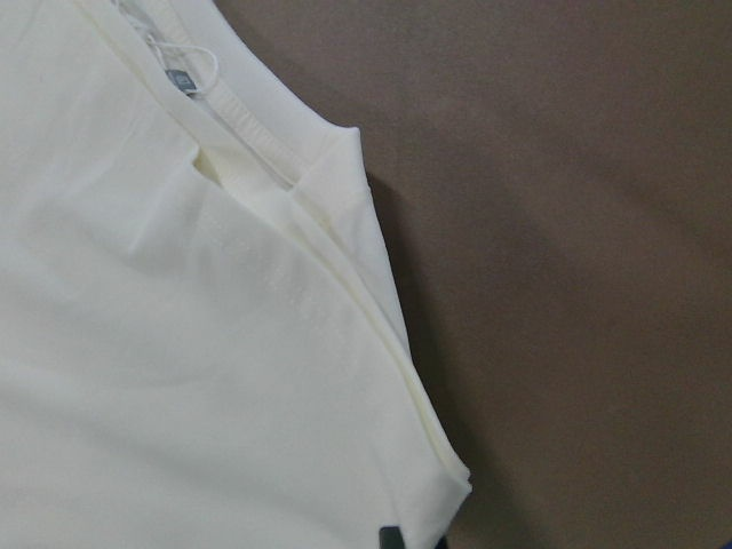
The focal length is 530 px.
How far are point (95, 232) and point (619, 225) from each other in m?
0.220

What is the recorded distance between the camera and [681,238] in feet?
0.591

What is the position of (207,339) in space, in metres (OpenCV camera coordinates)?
(-0.067, 0.028, 0.222)

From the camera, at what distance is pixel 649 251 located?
0.600ft

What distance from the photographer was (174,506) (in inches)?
8.93

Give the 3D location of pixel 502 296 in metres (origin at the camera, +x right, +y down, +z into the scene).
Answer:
(0.051, 0.009, 0.198)

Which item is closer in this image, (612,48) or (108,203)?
(612,48)

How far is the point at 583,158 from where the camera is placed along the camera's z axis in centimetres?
19.0

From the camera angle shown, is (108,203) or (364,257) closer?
(364,257)

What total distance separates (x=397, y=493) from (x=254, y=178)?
0.429 ft

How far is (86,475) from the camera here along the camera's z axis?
24.7 cm

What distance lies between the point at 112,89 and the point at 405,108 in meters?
0.139

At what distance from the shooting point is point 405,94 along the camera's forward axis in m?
0.210

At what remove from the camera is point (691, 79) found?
0.591 feet

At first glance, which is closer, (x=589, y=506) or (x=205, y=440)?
(x=589, y=506)

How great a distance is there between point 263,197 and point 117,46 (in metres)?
0.111

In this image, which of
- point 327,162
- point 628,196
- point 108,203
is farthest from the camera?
point 108,203

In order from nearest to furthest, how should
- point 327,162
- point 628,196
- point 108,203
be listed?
1. point 628,196
2. point 327,162
3. point 108,203

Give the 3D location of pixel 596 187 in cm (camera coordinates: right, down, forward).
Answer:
(8.2, -3.1, 18.8)

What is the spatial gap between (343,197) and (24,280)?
173 mm

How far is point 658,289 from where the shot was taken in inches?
7.17

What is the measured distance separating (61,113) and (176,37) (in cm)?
7.1

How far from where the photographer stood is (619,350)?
185 mm
